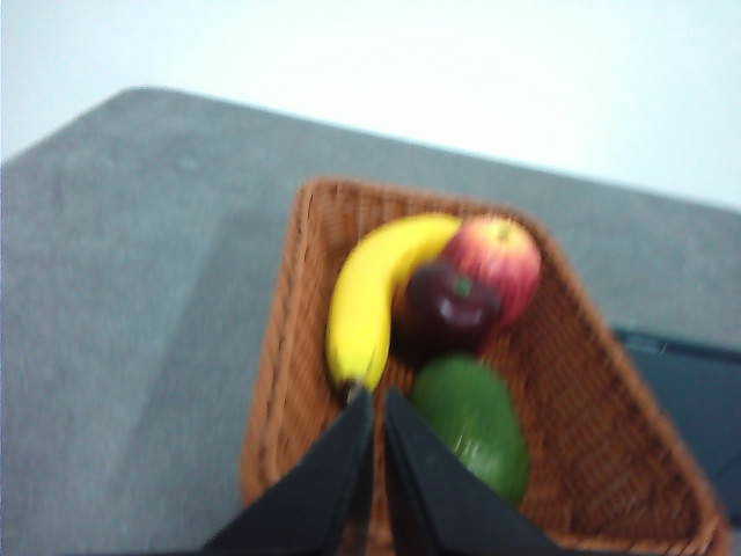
If the robot grabbed at the view's centre and missed the red-orange apple, on which side of the red-orange apple did that attempt land, right or left?
left

Measuring the red-orange apple's sideways offset from the gripper along the camera's left-to-right axis, is it negative or positive?
positive

